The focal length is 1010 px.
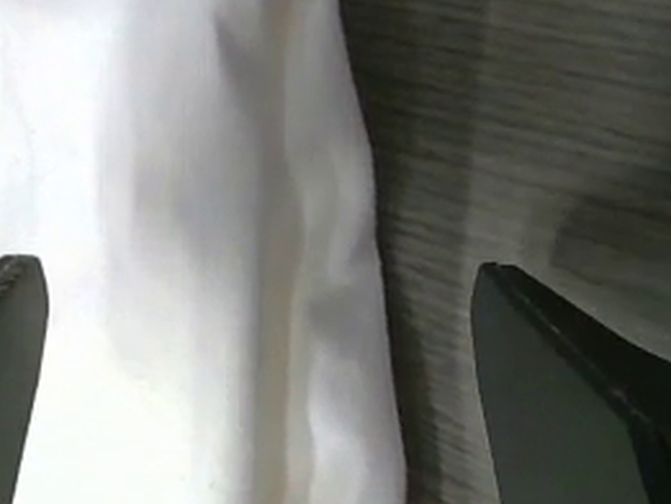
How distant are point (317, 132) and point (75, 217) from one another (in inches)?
1.73

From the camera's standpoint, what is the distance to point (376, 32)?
16.1 cm

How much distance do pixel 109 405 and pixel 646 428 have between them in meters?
0.112

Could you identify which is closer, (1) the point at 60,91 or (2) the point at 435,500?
(1) the point at 60,91

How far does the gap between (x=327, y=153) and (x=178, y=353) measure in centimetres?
4.0

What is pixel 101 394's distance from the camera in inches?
6.99

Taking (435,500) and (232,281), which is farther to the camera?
(435,500)

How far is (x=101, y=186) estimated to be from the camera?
160mm

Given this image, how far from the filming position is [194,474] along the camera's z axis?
6.69 inches

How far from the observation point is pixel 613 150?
0.144 m

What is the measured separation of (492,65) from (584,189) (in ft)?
0.075

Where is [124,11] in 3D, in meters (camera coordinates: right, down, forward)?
(-0.032, -0.037, 0.150)

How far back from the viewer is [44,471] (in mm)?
196

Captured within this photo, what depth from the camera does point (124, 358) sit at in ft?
0.559

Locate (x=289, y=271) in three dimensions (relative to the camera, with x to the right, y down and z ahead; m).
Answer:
(-0.008, 0.003, 0.162)

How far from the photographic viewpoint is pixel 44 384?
18.8 centimetres

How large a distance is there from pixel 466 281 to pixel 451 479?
1.57 inches

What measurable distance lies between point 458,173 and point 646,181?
31mm

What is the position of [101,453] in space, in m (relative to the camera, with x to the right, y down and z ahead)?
(-0.042, 0.036, 0.183)

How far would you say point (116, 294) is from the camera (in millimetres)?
166

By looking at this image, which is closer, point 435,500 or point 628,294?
point 628,294
